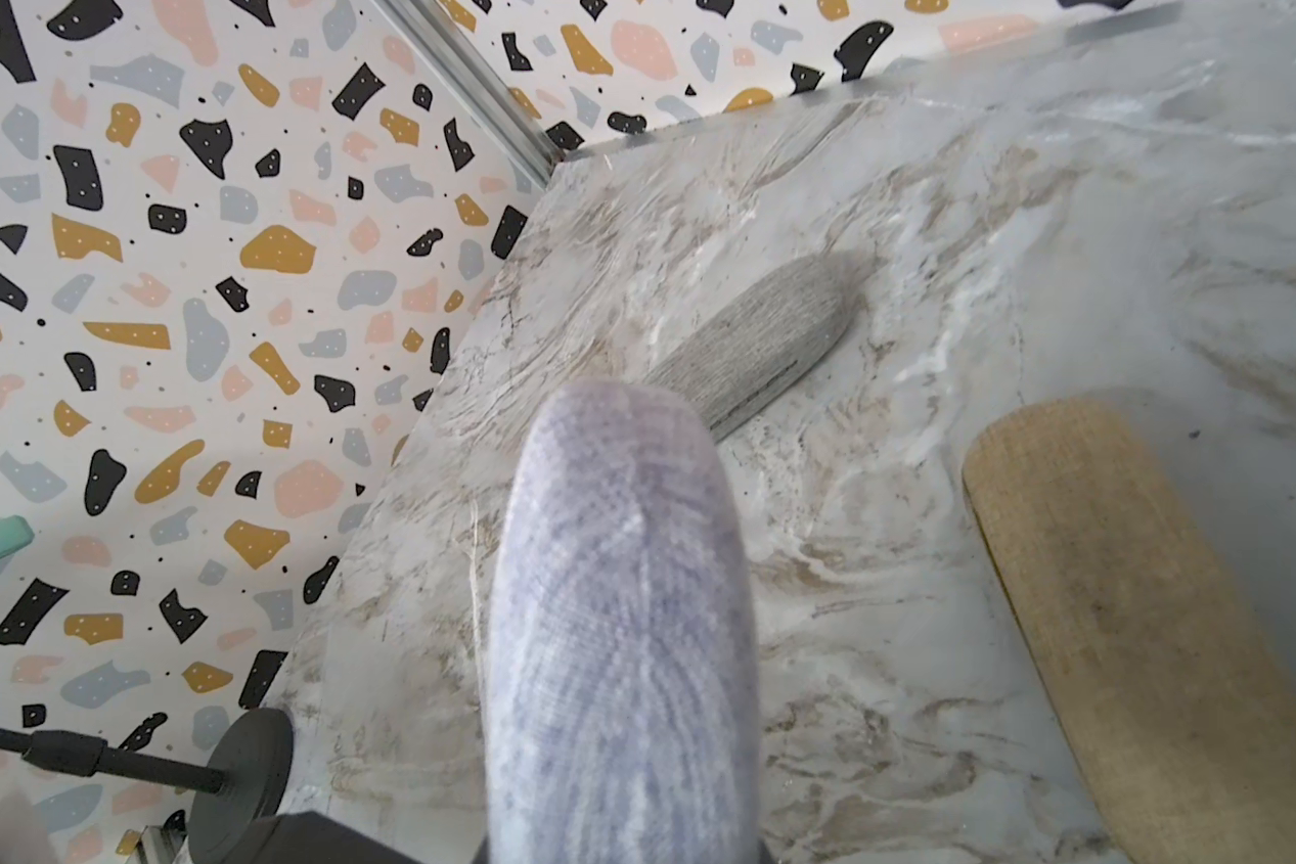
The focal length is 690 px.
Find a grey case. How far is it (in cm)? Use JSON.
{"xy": [761, 338], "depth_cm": 37.2}
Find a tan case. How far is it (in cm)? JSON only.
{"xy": [1145, 645], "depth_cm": 21.0}
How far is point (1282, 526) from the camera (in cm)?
23.0
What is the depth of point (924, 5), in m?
0.44
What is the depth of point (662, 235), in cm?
54.0
